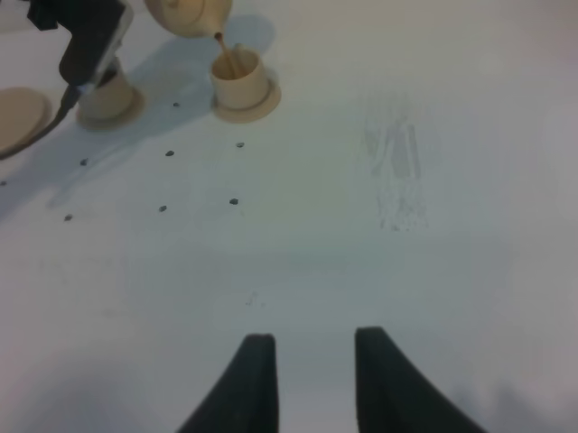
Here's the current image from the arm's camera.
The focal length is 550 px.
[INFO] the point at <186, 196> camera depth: 50 cm
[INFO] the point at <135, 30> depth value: 70 cm
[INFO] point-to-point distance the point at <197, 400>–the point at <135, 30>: 50 cm
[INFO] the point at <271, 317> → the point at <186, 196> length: 15 cm
